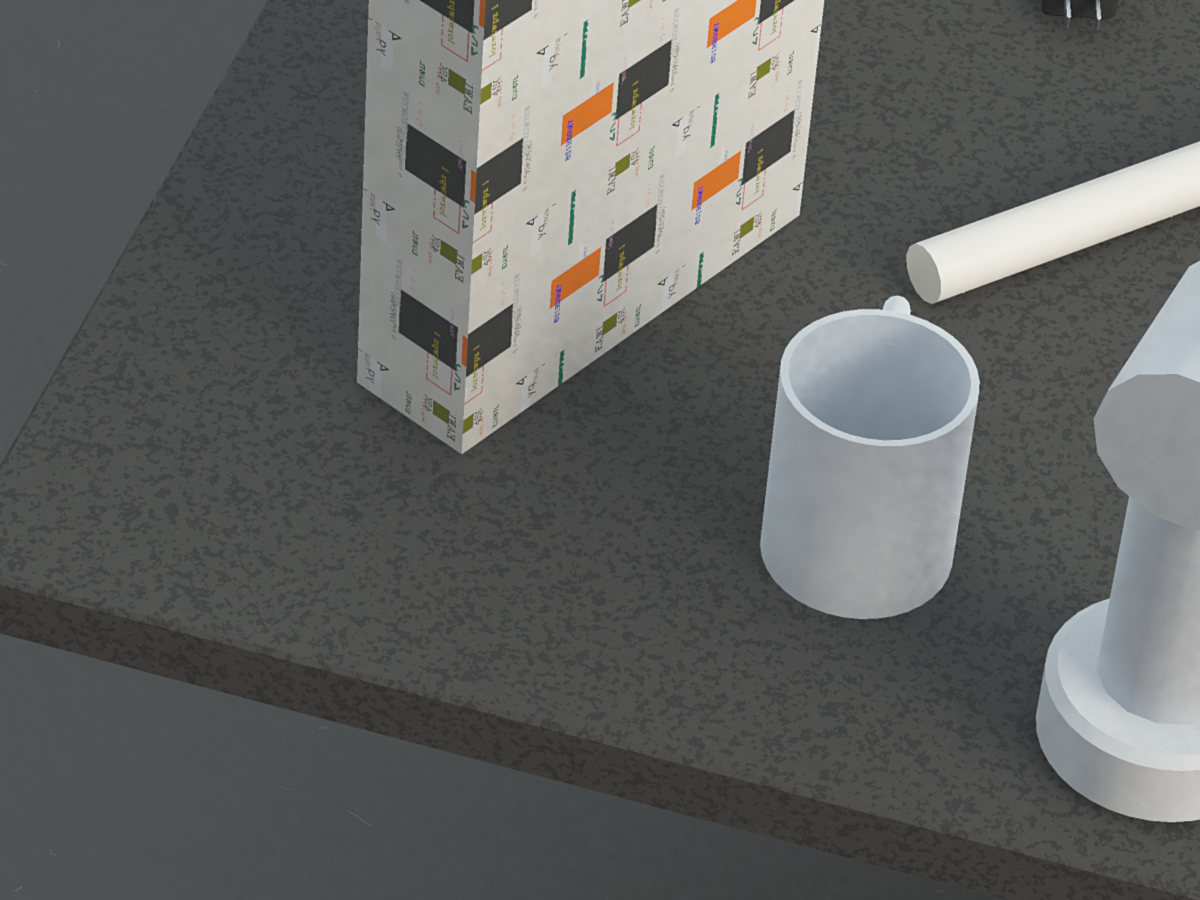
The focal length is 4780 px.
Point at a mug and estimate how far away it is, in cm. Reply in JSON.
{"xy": [859, 492], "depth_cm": 171.8}
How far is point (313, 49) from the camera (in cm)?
198.2
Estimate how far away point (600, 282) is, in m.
1.826
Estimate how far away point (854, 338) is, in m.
1.759
